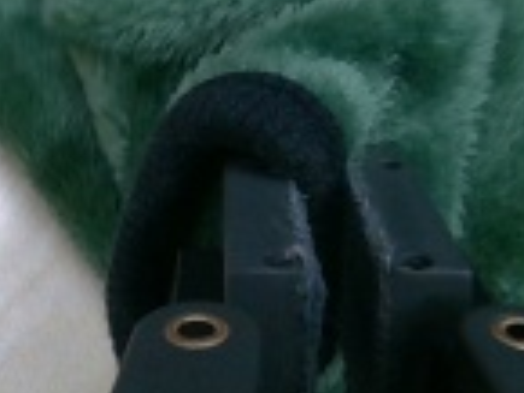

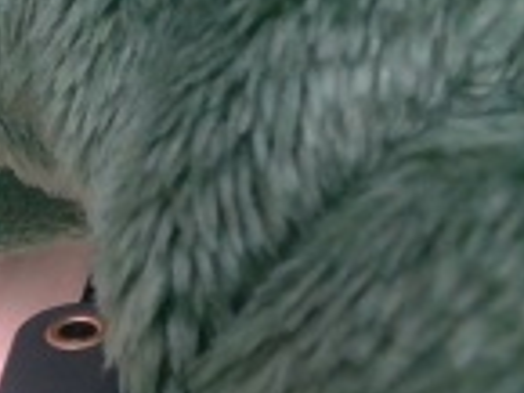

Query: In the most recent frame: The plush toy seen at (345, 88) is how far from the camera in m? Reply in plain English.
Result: 0.069 metres, roughly.
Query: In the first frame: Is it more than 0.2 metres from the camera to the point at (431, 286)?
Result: No.
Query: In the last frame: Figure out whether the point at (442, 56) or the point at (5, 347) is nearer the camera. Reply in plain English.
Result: That's the point at (442, 56).
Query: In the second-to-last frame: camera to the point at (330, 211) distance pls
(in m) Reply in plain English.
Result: The point at (330, 211) sits about 0.095 metres away.
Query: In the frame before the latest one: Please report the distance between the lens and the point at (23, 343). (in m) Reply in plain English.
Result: It's about 0.145 metres away.
